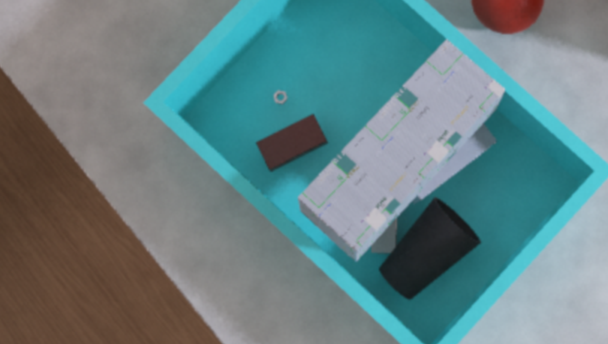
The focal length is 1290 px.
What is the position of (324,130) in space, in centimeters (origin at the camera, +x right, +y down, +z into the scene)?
(2.1, -4.4, 136.6)

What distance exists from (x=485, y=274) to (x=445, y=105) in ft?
0.720

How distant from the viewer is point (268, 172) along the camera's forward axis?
1.366 m

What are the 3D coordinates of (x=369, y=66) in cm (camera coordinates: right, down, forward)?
(6.9, -11.2, 136.9)

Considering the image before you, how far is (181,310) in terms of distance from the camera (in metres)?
2.235

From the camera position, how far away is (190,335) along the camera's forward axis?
7.315ft

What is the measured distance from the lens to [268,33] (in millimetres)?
1381

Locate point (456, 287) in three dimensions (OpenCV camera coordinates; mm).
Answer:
(158, 120, 1339)

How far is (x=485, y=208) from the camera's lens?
1345mm

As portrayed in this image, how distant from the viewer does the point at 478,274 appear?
1.339m

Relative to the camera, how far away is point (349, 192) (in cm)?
119.6

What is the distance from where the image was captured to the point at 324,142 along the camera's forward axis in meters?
1.345

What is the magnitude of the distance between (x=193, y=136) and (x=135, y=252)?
40.40 inches

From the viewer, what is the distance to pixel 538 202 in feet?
4.402
